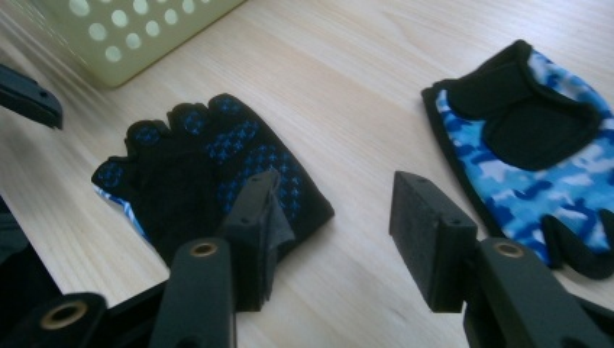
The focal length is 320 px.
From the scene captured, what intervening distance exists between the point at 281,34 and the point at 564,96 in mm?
176

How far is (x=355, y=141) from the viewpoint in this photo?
177mm

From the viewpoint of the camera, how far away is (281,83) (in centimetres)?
20.4

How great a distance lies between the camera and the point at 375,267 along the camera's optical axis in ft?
0.47

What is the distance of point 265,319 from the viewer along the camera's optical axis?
0.13 m

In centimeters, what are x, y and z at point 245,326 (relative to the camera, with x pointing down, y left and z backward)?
(6.5, 2.6, -13.2)

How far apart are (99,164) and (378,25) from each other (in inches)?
8.08

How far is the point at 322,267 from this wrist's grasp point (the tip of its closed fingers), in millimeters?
48

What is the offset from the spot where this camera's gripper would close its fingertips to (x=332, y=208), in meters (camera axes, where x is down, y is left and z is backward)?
(0.010, -0.003, -0.036)

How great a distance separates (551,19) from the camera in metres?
0.22

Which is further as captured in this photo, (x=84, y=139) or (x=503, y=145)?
(x=84, y=139)

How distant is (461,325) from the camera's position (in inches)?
5.04

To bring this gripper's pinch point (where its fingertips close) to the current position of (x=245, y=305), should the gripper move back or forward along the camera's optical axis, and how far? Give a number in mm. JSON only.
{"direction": "back", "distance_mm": 39}

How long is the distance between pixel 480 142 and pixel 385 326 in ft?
0.31

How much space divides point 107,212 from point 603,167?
0.772ft

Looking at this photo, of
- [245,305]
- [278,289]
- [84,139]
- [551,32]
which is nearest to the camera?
[245,305]

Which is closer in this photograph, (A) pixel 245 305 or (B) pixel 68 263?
(A) pixel 245 305

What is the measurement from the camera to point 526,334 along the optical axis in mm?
48

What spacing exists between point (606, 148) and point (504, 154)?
0.04 metres

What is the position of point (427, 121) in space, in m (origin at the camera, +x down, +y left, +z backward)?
(-0.030, -0.070, -0.181)

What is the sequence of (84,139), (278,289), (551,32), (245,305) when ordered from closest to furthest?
(245,305) → (278,289) → (84,139) → (551,32)

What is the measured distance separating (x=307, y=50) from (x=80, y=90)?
0.16m

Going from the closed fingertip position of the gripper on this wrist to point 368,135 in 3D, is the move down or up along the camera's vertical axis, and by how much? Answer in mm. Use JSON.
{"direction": "up", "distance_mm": 28}

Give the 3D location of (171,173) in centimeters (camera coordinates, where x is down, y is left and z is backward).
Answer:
(0.0, 6.8, -16.0)

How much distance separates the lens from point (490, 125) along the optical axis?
158 mm

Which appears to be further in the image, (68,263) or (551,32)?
(551,32)

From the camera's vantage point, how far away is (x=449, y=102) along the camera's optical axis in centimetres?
16.4
